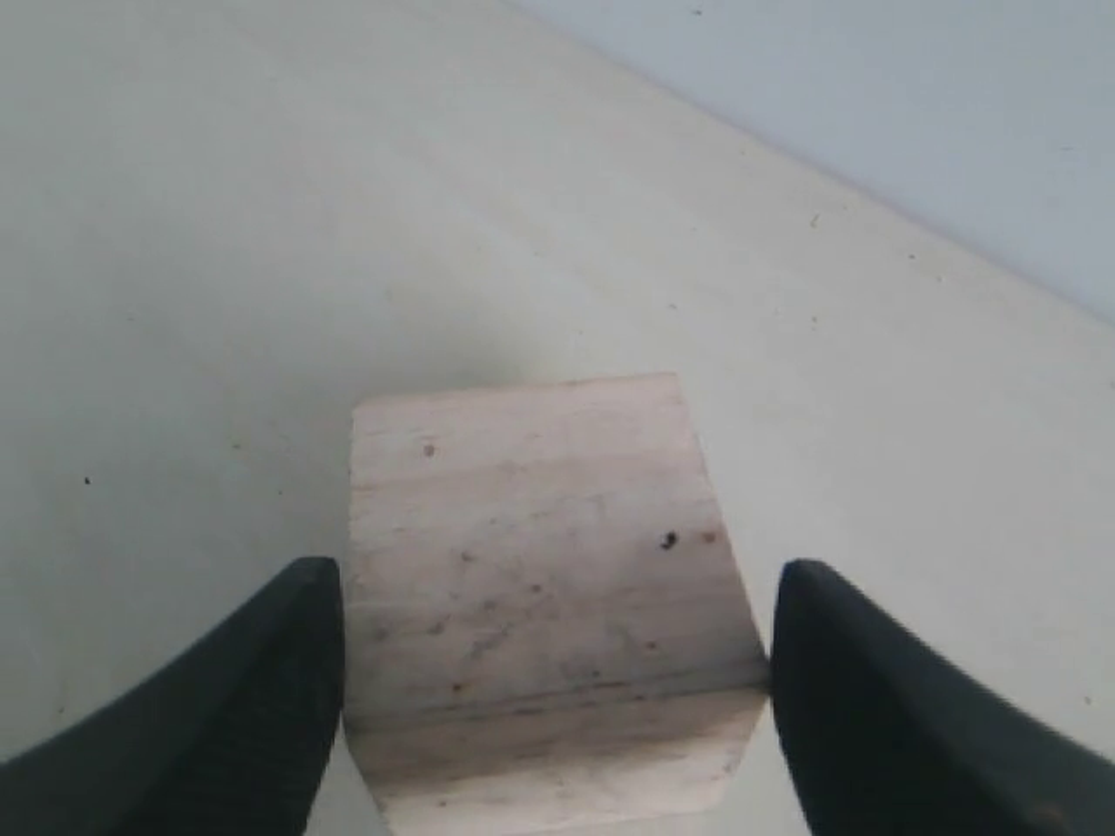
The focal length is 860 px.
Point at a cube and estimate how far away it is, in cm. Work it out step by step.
Position in the image: (542, 594)
Opposite edges: (346, 624), (744, 592)
Apparent size = sqrt((744 - 346)^2 + (624 - 592)^2) = 399 px
Real size ≈ 5.8 cm
Distance = focal length * real size / apparent size = 860 * 5.8 / 399 = 12.5 cm
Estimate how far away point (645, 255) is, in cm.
26.9
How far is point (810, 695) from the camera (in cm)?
10.6
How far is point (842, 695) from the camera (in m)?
0.10
